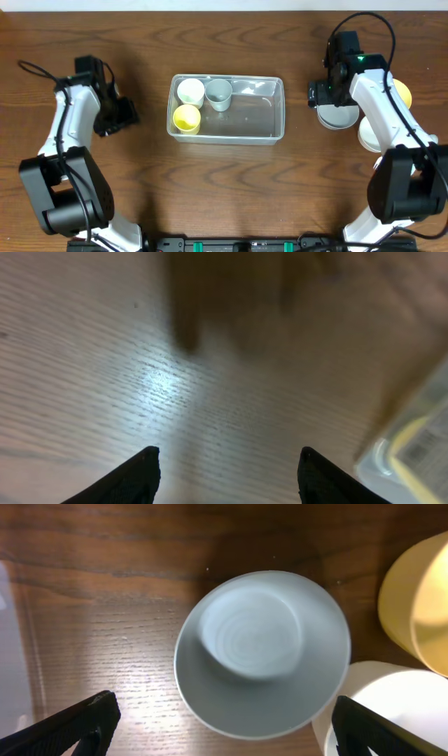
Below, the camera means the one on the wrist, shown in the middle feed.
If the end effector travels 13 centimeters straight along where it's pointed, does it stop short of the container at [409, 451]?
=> No
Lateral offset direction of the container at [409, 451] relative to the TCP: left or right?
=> right
